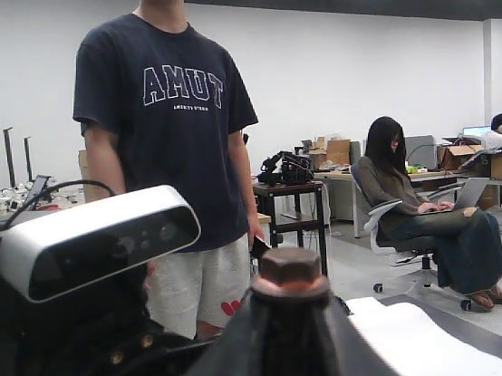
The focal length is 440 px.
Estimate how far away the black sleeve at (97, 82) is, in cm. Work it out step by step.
Physical size ≈ 17.5 cm
Edges: (96, 122), (99, 46)
Size in the image = sqrt((99 - 96)^2 + (122 - 46)^2) = 76 px
Distance from the camera = focal length * physical size / size in the image = 440 * 17.5 / 76 = 101.3 cm
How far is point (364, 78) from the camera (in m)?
5.527
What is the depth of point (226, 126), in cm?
129.4
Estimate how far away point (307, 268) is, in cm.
10.8
